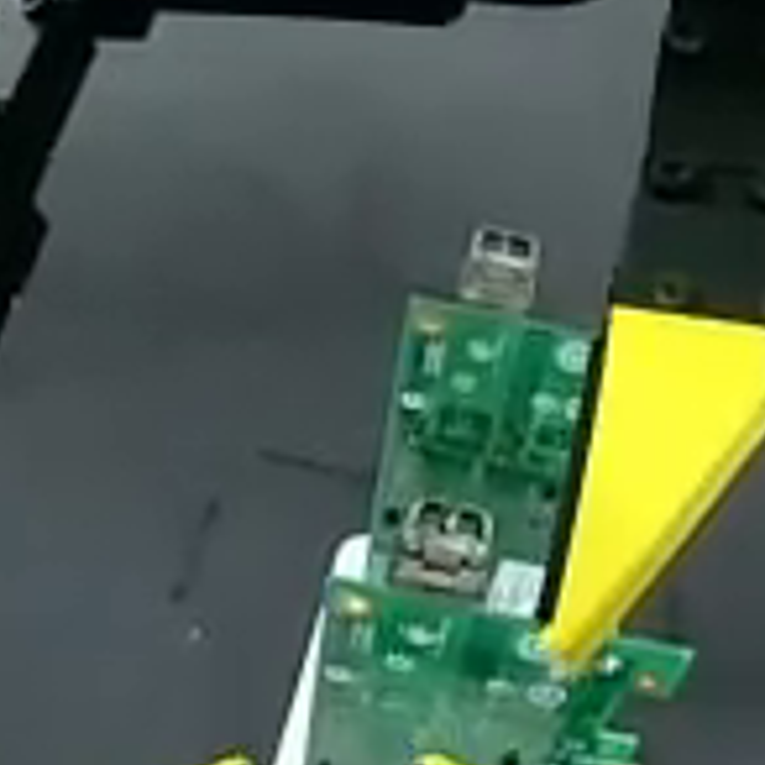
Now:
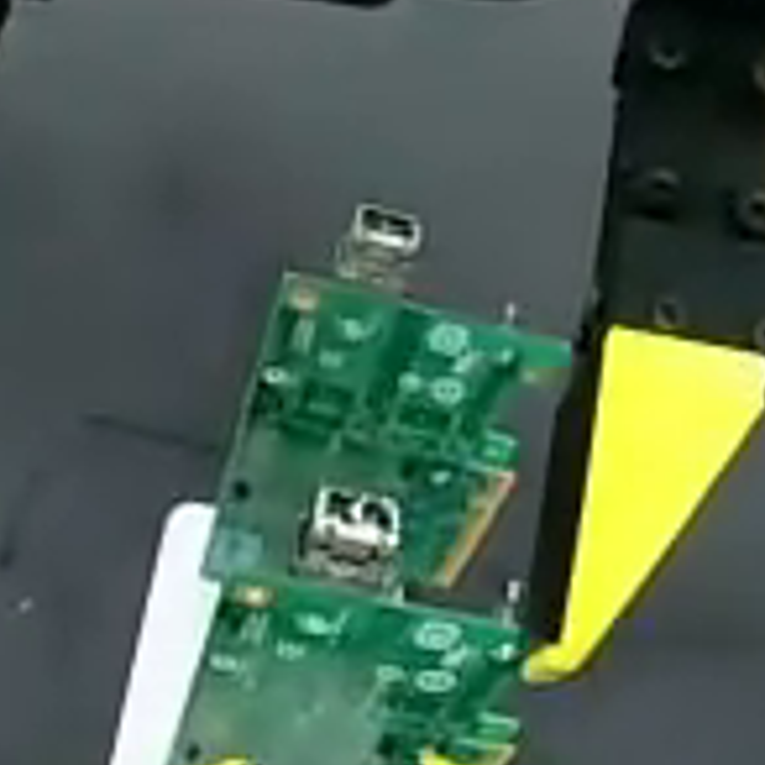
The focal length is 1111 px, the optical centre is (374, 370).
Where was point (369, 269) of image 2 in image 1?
[491, 290]
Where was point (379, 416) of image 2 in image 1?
[517, 439]
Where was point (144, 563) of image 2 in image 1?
[313, 593]
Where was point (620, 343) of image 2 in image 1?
[622, 322]
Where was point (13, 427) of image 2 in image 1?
[183, 461]
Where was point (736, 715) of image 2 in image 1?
out of view
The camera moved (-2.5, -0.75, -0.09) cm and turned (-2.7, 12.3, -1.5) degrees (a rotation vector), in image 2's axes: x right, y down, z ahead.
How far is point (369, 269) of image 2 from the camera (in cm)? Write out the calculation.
Match in image 1: (491, 290)
Lens distortion: small
Corrected for the turn = (491, 290) rotated by (2.7, -12.3, 1.5) degrees = (254, 237)
Parallax in x = 254 - 369 = -115 px
Pixels from centre = 254 - 374 = -120 px
Depth = (focal length * move right - pixels from centre * move ahead) / parallax = (1111 * (-2.5) - (-120) * (-0.09)) / (-115) = (-2777.5 - 10.8) / (-115) = -2788.3 / (-115) = 24.2 cm
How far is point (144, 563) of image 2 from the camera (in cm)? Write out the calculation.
Match in image 1: (313, 593)
Lens distortion: small
Corrected for the turn = (313, 593) rotated by (2.7, -12.3, 1.5) degrees = (63, 541)
Parallax in x = 63 - 144 = -81 px
Pixels from centre = 63 - 374 = -311 px
Depth = (focal length * move right - pixels from centre * move ahead) / parallax = (1111 * (-2.5) - (-311) * (-0.09)) / (-81) = (-2777.5 - 27.99) / (-81) = -2805.49 / (-81) = 34.6 cm
